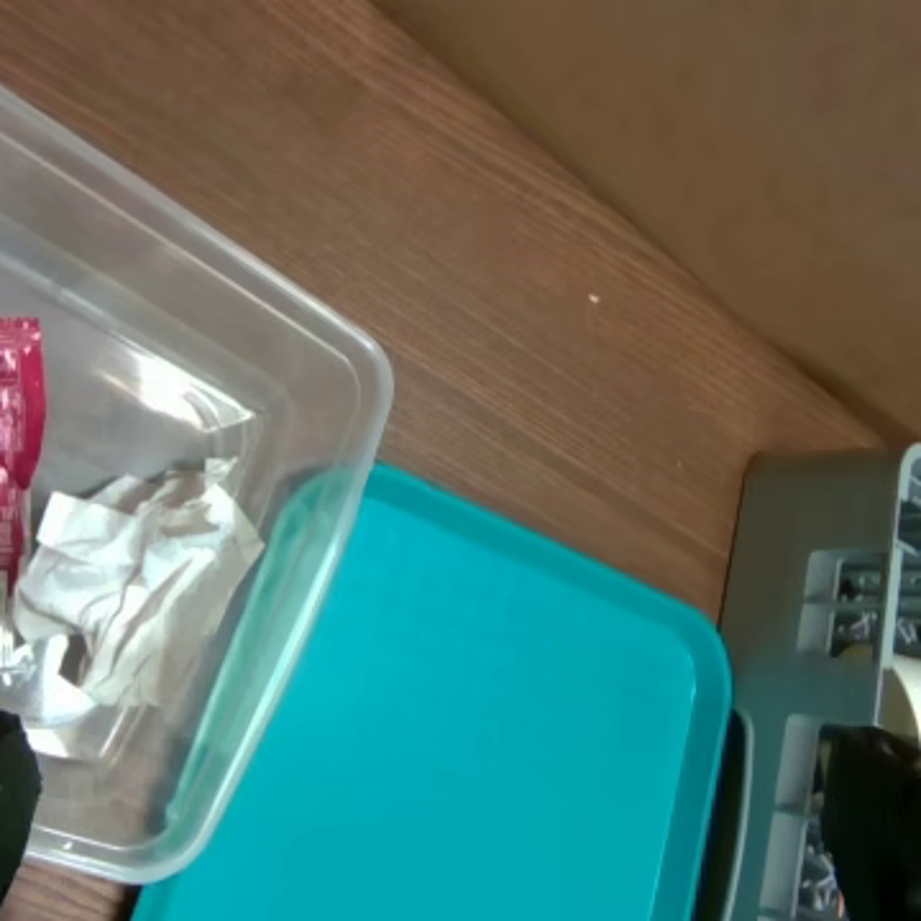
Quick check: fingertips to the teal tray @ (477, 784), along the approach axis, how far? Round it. 23 cm in the pointing direction.
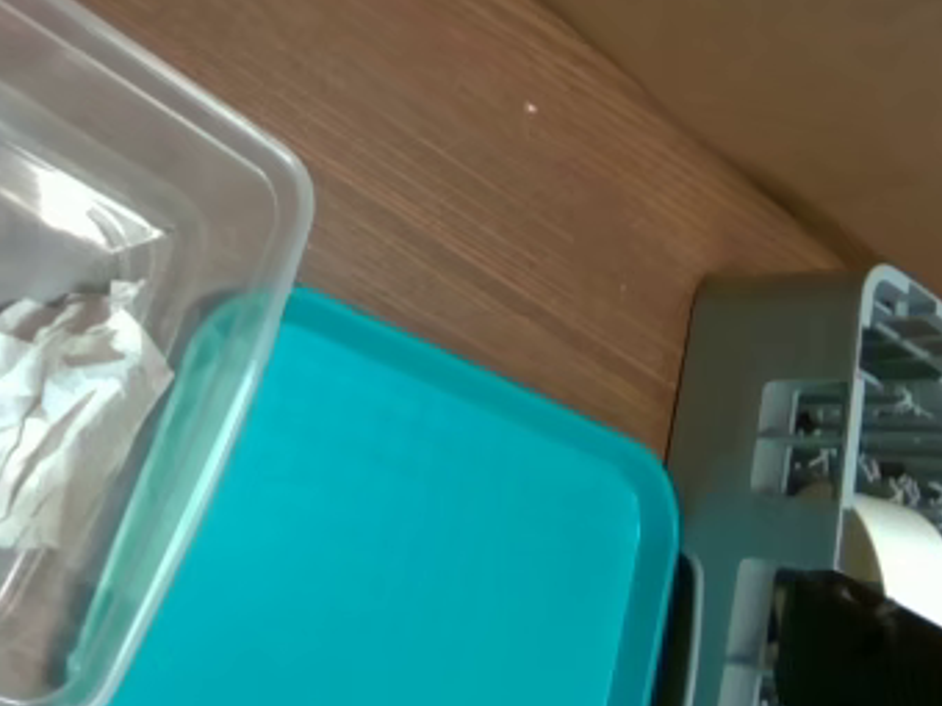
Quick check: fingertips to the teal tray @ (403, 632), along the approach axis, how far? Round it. 23 cm in the pointing direction.
